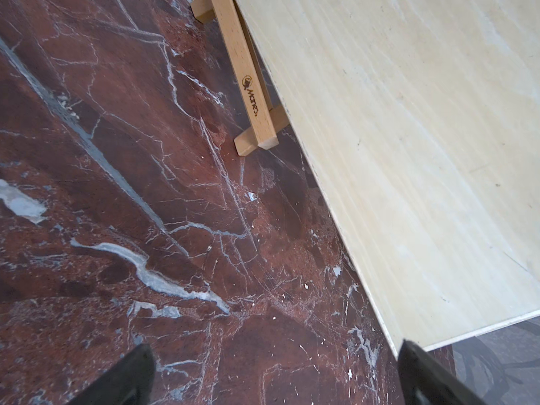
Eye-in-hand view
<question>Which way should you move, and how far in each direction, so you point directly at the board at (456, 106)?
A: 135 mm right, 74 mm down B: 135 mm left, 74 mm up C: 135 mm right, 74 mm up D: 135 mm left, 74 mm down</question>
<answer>C</answer>
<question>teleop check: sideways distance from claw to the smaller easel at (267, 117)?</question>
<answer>7 mm left</answer>
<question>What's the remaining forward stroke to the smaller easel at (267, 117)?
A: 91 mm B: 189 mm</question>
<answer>B</answer>
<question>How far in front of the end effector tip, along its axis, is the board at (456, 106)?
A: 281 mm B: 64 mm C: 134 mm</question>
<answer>C</answer>
